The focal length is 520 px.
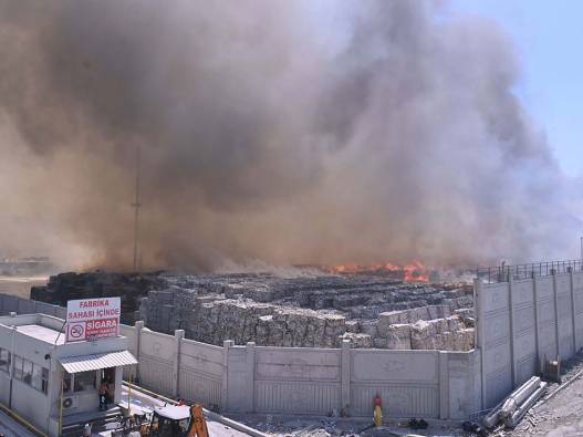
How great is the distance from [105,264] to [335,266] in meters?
25.7

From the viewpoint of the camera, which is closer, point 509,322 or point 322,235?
point 509,322

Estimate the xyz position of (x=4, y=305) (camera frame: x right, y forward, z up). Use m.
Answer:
(-16.31, 30.11, -4.99)

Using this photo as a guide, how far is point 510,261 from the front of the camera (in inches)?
2287

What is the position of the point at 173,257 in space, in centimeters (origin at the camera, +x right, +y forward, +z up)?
(-1233, 5486, -407)

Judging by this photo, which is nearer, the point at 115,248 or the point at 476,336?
the point at 476,336

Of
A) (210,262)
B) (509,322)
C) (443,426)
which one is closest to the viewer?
(443,426)

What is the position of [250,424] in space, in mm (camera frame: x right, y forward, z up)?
(-1146, 14736, -5787)

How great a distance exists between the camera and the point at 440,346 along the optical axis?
1890cm

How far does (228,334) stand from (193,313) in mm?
3098

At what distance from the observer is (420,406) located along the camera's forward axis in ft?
49.2

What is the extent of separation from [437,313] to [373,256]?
35.1 metres

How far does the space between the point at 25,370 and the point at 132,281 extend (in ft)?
81.1

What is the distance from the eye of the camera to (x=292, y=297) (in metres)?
26.1

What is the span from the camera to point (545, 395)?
18.6 metres

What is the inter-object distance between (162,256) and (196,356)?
40.4 metres

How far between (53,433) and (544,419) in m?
14.2

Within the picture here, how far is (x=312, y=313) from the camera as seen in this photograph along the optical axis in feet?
67.2

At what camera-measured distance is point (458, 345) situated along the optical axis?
19540mm

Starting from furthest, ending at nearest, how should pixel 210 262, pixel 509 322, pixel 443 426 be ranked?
1. pixel 210 262
2. pixel 509 322
3. pixel 443 426

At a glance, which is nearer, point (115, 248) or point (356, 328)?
point (356, 328)

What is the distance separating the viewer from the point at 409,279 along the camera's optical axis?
51036mm

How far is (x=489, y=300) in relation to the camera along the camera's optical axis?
1682 centimetres
